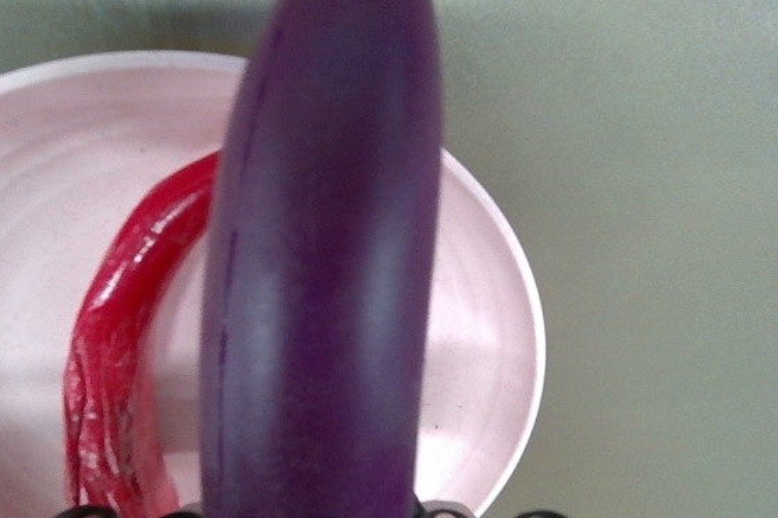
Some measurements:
how about the chili pepper @ [118, 366], up or down from the gripper axis in the gripper cam? Answer: Up
Figure out whether the chili pepper @ [118, 366] lies left or right of the hand. Answer: Left
